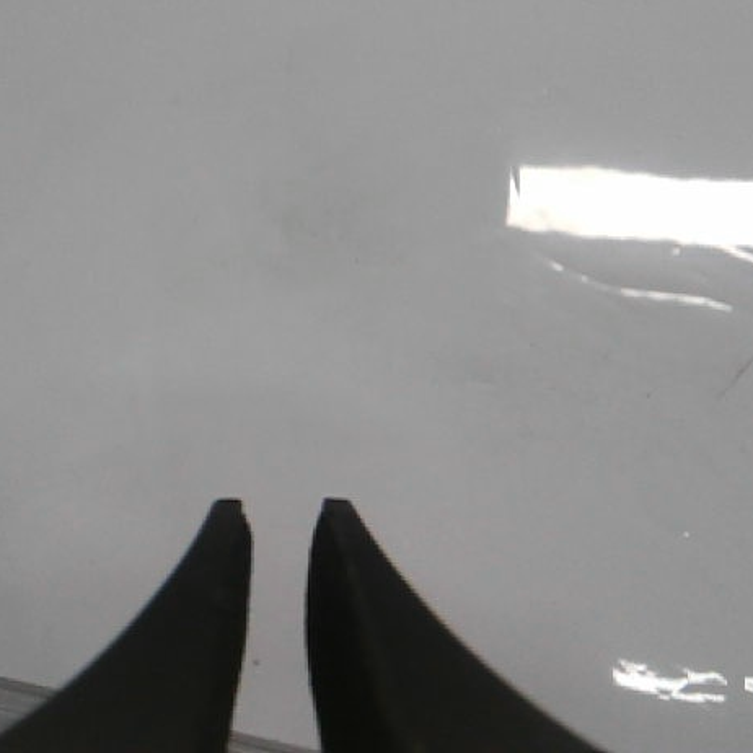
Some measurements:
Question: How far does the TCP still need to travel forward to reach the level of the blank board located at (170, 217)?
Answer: 0.159 metres.

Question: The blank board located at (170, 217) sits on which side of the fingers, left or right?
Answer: Left.

